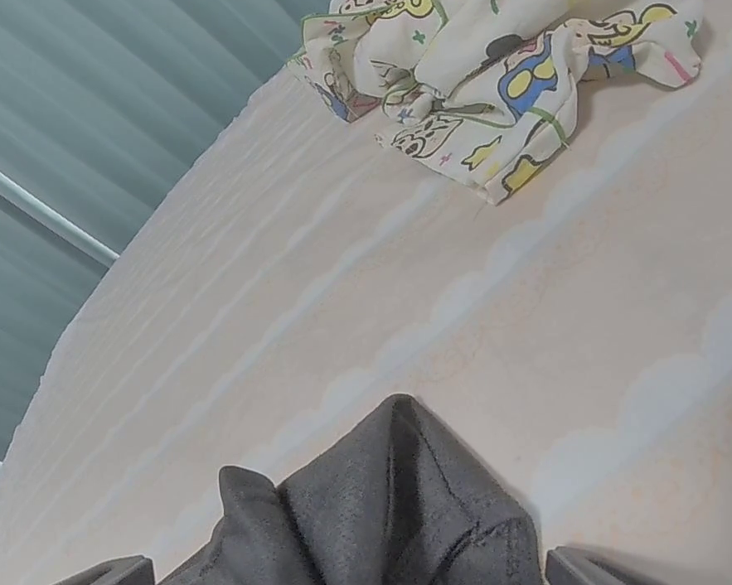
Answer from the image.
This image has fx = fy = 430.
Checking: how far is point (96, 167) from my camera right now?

Point (96, 167) is at a depth of 1.344 metres.

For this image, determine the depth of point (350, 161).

The z-distance from the camera to point (350, 161) is 0.314 metres.

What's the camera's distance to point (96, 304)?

In this image, the depth of point (96, 304) is roughly 0.967 metres.

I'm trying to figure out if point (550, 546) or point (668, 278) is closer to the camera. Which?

In the depth comparison of point (550, 546) and point (668, 278), the closer one is point (550, 546).

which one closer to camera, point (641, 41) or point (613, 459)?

From the camera's viewpoint, the closer of point (641, 41) and point (613, 459) is point (613, 459).

